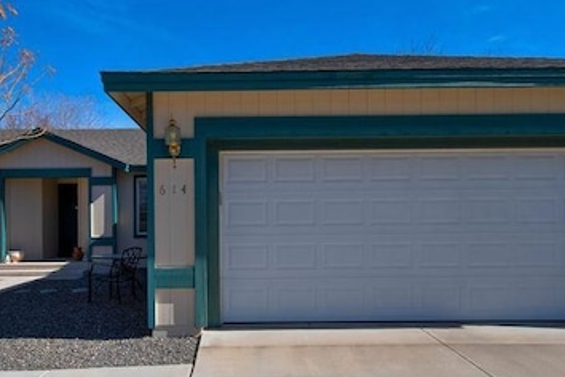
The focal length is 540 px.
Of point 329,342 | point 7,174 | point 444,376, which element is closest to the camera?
point 444,376

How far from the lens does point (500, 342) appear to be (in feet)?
19.9

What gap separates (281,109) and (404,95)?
4.73 ft

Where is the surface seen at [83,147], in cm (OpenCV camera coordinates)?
(-508, -103, 1341)

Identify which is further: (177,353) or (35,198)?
(35,198)

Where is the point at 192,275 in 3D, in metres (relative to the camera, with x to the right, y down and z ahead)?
(-1.05, 1.00, 6.22)

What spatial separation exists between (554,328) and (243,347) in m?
3.69

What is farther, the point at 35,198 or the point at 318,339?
the point at 35,198

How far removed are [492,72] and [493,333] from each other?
115 inches

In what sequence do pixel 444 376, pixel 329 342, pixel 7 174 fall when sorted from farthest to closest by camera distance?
pixel 7 174 → pixel 329 342 → pixel 444 376

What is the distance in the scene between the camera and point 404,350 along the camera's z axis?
5689 mm

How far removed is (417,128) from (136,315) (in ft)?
14.8

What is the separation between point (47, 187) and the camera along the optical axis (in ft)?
47.2

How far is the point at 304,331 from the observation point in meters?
6.38

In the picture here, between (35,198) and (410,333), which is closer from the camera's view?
(410,333)

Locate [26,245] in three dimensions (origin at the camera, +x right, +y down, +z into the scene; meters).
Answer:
(-6.81, 1.51, 13.89)

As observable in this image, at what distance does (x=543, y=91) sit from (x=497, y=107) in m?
0.54

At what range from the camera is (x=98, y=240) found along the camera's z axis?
13471mm

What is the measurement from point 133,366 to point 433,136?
418cm

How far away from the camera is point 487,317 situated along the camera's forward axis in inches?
271

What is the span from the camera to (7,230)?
13.6 metres

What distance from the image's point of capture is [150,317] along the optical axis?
20.4 feet

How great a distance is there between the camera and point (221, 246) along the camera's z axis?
6490 mm
